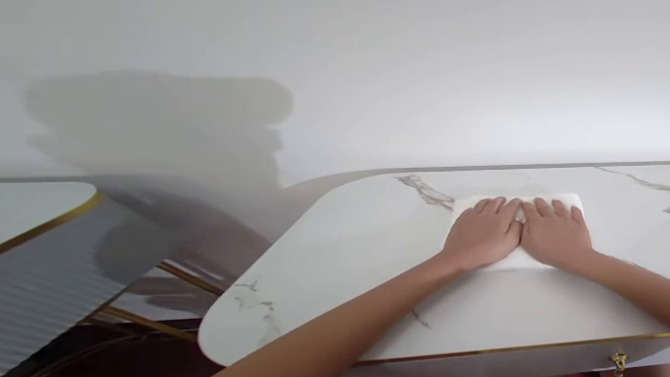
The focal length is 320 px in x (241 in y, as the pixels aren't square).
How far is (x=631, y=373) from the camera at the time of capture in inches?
13.19

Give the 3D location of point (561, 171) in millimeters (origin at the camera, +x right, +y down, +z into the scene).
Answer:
(323, -58, 498)

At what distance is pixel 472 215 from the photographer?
1.337ft

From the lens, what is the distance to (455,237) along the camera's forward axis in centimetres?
38.4

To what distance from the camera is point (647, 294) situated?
19.2 cm

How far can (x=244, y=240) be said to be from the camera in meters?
1.143

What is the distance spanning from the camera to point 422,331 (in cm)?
32.2

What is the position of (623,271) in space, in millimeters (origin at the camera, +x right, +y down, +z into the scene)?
(223, 100, 223)

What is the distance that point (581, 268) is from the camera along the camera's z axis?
25.5cm

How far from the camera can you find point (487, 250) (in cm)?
34.0

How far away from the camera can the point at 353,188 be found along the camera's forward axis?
64.7cm
